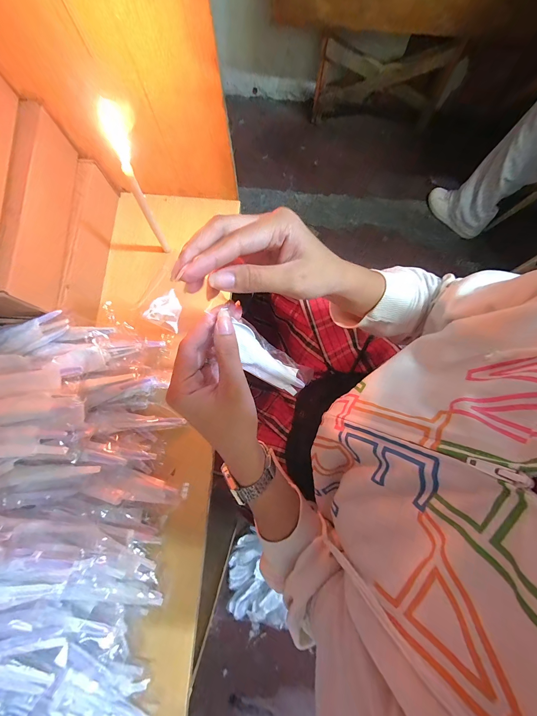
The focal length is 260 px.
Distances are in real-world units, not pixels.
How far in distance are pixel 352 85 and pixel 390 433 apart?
1.44 m

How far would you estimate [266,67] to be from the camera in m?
1.17

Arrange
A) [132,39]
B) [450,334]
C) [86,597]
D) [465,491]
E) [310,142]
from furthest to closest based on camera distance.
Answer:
[310,142]
[86,597]
[132,39]
[450,334]
[465,491]

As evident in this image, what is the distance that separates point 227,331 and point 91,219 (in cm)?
37.4

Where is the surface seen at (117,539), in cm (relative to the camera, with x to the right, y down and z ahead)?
(-19.3, 23.1, 33.3)

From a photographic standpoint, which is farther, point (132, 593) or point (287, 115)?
point (287, 115)

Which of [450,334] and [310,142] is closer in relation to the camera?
[450,334]

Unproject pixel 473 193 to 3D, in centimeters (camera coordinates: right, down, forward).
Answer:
(70.2, -56.5, 89.5)

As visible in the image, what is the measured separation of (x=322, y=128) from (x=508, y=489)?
149.4 centimetres

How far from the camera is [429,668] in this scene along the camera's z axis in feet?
0.44

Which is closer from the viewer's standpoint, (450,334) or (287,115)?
(450,334)

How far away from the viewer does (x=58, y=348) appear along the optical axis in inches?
13.97

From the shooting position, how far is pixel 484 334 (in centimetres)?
21.2

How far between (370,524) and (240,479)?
0.12 metres

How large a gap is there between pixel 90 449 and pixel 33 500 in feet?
0.25

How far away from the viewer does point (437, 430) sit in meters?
0.19

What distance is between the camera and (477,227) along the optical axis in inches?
38.60

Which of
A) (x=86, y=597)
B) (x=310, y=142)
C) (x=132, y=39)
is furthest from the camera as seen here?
(x=310, y=142)

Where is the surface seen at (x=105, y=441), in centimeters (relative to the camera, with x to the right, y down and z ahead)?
(-22.2, 11.4, 35.6)

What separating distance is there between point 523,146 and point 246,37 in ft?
3.79

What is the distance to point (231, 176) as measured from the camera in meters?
0.43

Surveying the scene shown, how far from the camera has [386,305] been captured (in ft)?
0.98

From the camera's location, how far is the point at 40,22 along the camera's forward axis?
261 mm
